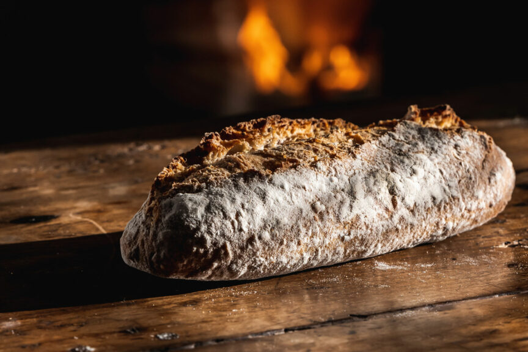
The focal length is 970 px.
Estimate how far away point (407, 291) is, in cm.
63.1
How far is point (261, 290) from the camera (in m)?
0.633
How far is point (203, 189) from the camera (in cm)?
63.7
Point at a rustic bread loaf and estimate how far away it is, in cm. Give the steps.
Position in the image: (315, 196)
Edge pixels: (124, 230), (509, 161)
Size in pixels = √((509 - 124)² + (230 - 161)²) = 391 px
Actual size ≈ 27.0 cm
Depth = focal length × actual size / size in pixels = 970 × 27.0 / 391 = 67.0 cm
